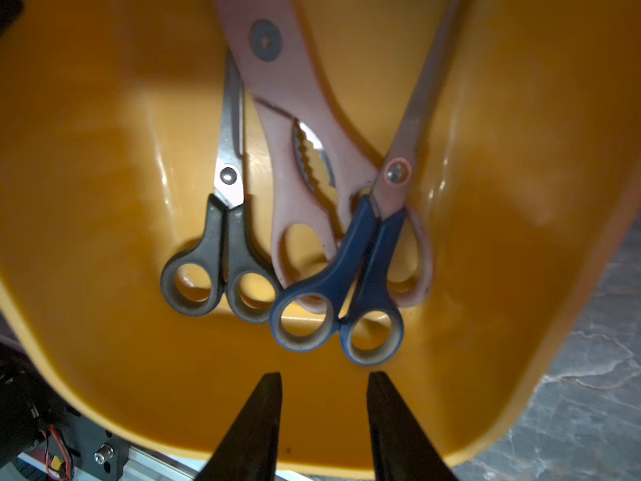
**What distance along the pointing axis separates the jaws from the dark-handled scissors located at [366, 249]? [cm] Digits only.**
4.5

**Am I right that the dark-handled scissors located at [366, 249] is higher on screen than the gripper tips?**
yes

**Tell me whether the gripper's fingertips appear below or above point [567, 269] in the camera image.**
below

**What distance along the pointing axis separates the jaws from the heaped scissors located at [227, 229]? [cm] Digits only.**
6.1

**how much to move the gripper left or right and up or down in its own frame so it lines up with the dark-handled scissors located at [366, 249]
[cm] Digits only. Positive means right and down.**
(2.0, -2.9)

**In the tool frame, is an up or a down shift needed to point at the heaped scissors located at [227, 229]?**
up

